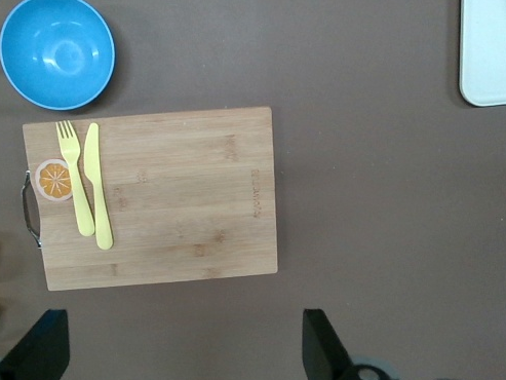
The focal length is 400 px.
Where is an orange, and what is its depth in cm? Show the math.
Position in the image: (51, 176)
Edges: (53, 159), (53, 200)
Apparent span = 200 - 159 = 41 px
True span ≈ 5.6 cm
Depth = focal length × true span / apparent span = 400 × 5.6 / 41 = 54.6 cm
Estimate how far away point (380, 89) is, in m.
0.545
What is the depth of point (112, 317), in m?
0.584
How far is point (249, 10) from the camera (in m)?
0.520
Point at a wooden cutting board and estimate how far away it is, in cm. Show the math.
Position in the image: (189, 176)
Edges: (38, 207), (274, 189)
Apparent span = √((274 - 38)² + (207 - 189)²) = 237 px
True span ≈ 32.2 cm
Depth = focal length × true span / apparent span = 400 × 32.2 / 237 = 54.3 cm
